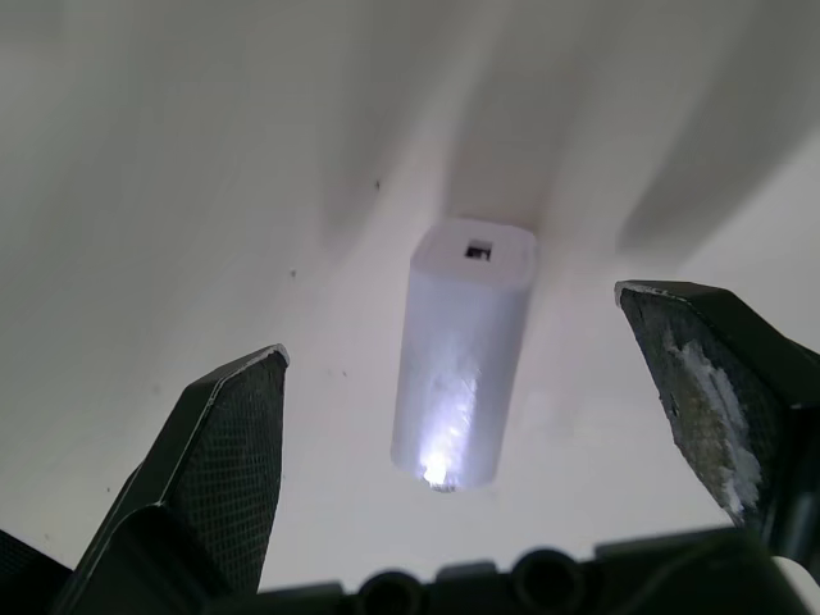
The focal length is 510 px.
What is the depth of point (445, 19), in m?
0.101
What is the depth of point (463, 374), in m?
0.093
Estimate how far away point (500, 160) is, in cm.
11.1
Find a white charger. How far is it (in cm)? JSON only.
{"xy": [465, 352], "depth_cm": 9.2}
